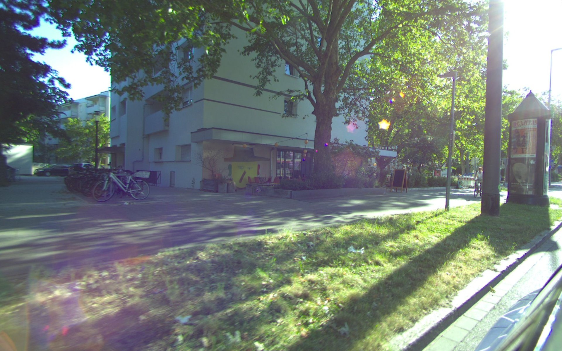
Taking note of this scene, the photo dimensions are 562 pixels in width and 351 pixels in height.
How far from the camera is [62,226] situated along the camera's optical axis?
5149 millimetres

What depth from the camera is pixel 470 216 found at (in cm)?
839

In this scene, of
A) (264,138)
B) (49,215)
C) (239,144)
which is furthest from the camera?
(239,144)

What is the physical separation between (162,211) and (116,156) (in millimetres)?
21310

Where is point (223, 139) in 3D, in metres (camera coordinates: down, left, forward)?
(-1.69, 2.87, 15.60)

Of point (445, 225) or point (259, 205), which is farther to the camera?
point (259, 205)

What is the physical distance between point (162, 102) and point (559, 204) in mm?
18379

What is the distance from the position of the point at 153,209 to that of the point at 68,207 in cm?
202

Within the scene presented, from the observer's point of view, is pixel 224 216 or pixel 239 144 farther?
pixel 239 144

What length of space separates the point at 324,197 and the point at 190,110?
10.4 metres

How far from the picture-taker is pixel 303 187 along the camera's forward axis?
462 inches

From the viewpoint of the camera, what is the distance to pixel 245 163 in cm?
1806

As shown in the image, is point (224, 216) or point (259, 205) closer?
point (224, 216)

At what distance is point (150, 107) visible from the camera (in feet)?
78.1

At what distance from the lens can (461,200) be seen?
1318 cm

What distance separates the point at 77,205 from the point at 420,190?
59.4 feet

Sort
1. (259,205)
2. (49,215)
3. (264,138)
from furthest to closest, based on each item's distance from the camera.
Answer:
(264,138) > (259,205) > (49,215)

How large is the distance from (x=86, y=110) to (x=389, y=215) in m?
66.9

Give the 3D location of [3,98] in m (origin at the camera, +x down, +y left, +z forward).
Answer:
(-3.62, 13.99, 14.84)

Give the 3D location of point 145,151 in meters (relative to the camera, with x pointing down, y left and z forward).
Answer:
(-1.62, 10.77, 23.72)

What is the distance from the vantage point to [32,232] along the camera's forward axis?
476cm

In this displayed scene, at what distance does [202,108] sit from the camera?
16.2 meters

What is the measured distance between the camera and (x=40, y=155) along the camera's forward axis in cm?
6377
